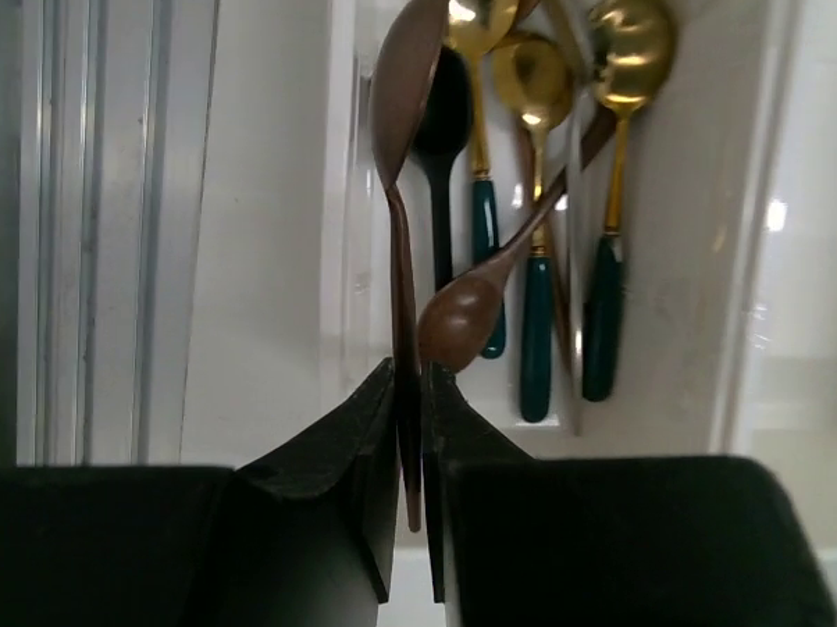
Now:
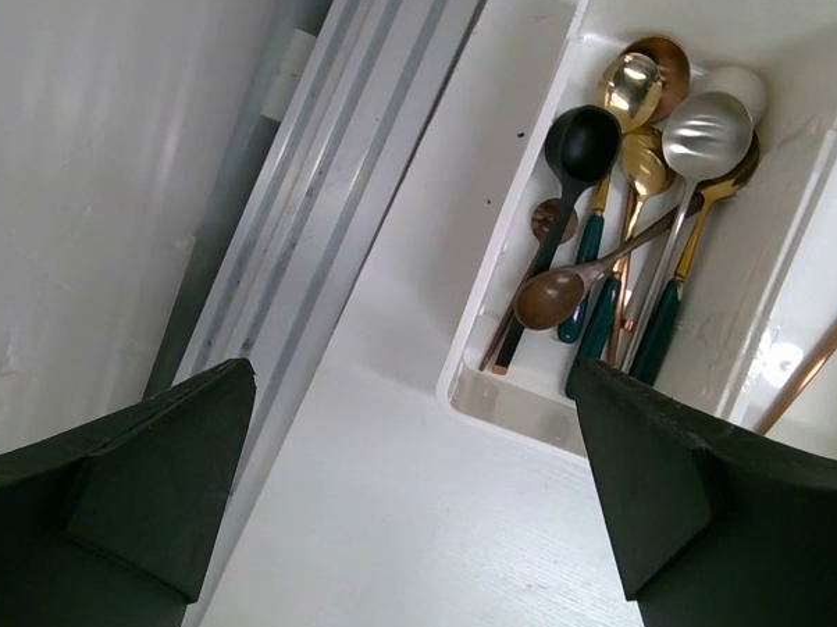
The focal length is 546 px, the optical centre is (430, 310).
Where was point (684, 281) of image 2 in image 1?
[619, 234]
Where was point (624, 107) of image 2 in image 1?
[470, 18]
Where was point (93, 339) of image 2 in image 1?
out of view
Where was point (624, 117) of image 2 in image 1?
[474, 34]
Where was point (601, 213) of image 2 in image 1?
[486, 175]
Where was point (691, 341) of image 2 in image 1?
[650, 316]
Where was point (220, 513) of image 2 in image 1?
on the gripper
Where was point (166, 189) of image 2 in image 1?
out of view
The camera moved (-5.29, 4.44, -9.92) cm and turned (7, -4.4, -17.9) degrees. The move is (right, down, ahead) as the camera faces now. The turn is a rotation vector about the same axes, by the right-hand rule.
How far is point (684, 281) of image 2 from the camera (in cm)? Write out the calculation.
Match in image 1: (619, 234)
Lens distortion: small
Without the rotation = (619, 234) rotated by (-7, 4.4, 17.9) degrees = (670, 369)
Shift in y = 369 - 281 = 88 px
Pixels from centre = 369 - 310 = 59 px
Depth = (focal length * move down - pixels from centre * move ahead) / shift = (546 * 4.44 - 59 * (-9.92)) / 88 = (2424.24 - (-585.28)) / 88 = 3009.52 / 88 = 34.2 cm
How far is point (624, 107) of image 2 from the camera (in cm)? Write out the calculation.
Match in image 1: (470, 18)
Lens distortion: small
Without the rotation = (470, 18) rotated by (-7, 4.4, 17.9) degrees = (583, 126)
Shift in x = 583 - 624 = -41 px
Pixels from centre = 583 - 430 = 153 px
Depth = (focal length * move right - pixels from centre * move ahead) / shift = (546 * (-5.29) - 153 * (-9.92)) / (-41) = (-2888.34 - (-1517.76)) / (-41) = -1370.58 / (-41) = 33.4 cm
